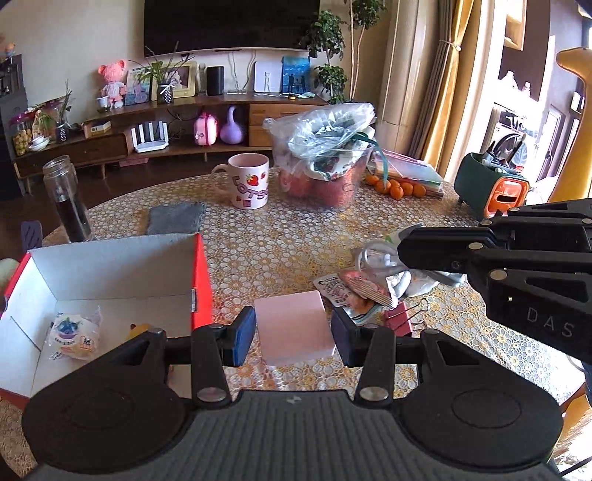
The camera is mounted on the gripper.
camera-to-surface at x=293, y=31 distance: 1457 millimetres
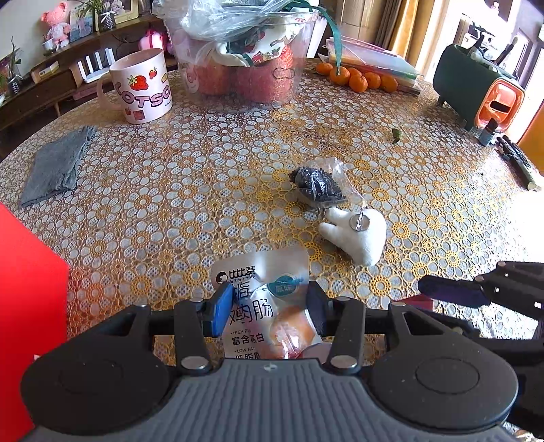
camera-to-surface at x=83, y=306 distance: 174 millimetres
